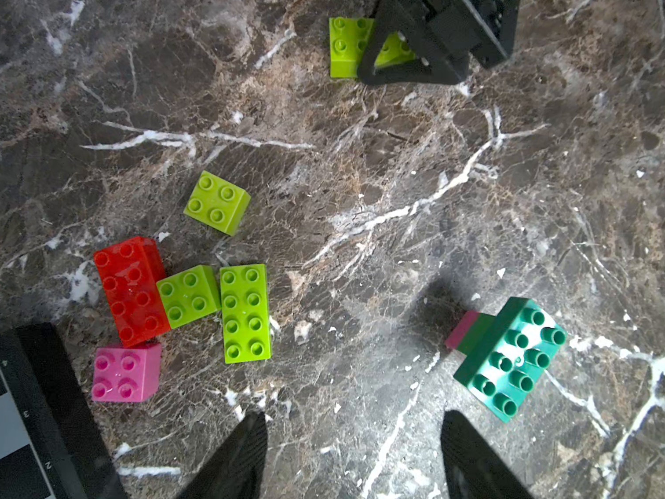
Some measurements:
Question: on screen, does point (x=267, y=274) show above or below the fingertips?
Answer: Above.

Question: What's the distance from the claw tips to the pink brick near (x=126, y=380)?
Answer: Around 17.5 cm.

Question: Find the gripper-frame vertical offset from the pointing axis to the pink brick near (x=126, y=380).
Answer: 6.5 cm down.

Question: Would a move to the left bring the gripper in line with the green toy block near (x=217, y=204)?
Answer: Yep.

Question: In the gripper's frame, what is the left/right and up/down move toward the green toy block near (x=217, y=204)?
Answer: 9.1 cm left, then 2.6 cm up.

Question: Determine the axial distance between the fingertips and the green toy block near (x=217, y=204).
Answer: Around 13.6 cm.

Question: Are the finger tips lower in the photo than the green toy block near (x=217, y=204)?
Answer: Yep.

